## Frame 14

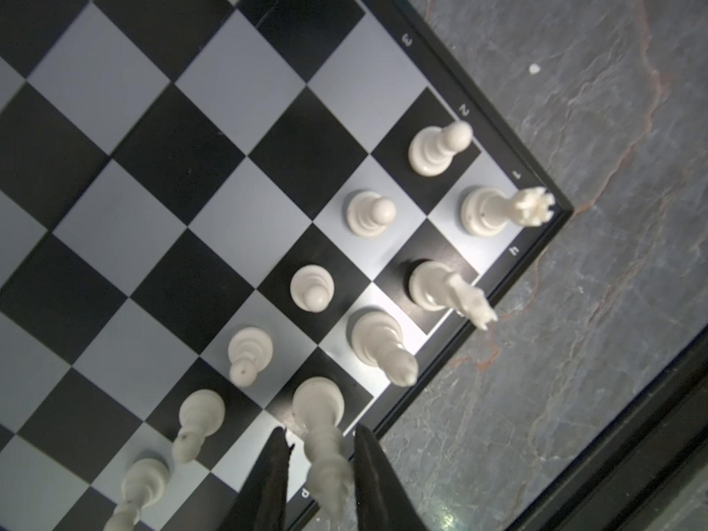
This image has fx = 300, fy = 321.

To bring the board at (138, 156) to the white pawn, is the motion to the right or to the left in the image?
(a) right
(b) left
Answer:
(a)
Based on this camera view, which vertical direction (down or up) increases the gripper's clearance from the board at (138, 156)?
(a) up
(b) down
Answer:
(b)
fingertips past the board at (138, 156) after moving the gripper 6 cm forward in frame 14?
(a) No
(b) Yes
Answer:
(b)
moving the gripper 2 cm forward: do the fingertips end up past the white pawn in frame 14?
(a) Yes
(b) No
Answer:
(b)
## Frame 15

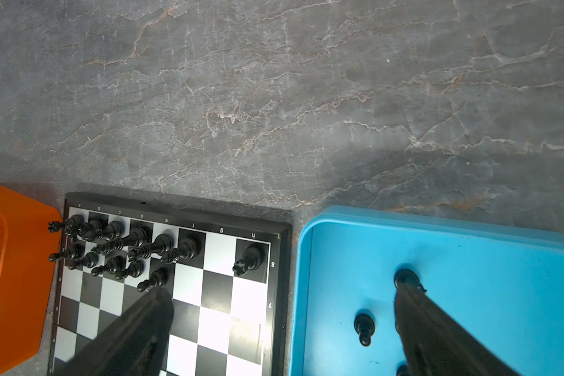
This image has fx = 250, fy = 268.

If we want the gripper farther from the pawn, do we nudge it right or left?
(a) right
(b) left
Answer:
(a)
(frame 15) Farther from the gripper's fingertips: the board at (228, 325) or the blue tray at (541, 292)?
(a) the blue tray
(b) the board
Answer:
(a)
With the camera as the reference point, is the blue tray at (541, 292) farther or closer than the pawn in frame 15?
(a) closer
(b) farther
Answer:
(a)
